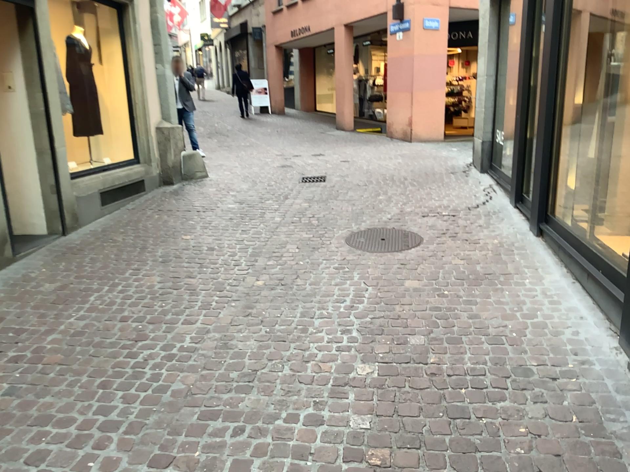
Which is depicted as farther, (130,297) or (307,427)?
(130,297)

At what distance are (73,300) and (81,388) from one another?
1.22m

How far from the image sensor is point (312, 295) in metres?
3.68

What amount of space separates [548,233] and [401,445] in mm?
2875

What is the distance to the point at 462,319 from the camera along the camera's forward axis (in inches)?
124

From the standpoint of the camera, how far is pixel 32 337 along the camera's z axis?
10.6 feet

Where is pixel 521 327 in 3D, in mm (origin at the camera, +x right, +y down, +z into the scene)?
(1226, 525, 3012)

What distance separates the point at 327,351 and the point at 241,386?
539 millimetres

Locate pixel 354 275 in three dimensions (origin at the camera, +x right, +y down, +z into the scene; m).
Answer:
(0.34, 0.30, 3.98)

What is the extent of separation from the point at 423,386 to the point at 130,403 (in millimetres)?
1437

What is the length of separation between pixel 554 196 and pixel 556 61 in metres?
1.09

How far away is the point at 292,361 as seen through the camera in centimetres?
285

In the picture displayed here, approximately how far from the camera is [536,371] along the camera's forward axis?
8.47ft

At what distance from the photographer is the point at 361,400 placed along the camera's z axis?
8.13 feet

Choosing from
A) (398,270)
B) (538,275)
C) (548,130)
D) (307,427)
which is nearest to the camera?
(307,427)

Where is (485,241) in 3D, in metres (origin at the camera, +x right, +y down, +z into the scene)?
(1.52, 0.04, 4.53)

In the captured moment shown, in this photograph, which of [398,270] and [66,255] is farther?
[66,255]

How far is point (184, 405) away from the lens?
8.27 feet

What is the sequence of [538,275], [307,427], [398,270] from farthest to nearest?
[398,270]
[538,275]
[307,427]

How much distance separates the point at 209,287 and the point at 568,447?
257cm

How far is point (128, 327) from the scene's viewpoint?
3.32m

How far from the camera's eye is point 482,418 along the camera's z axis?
7.51ft
